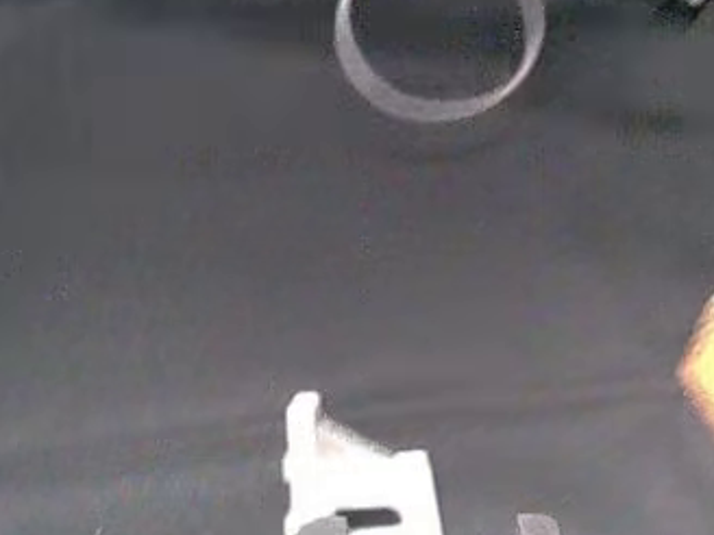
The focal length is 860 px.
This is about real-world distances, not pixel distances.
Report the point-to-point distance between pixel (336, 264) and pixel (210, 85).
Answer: 0.125 metres
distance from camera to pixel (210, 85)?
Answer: 0.395 metres
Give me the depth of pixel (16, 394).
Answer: 0.278 metres
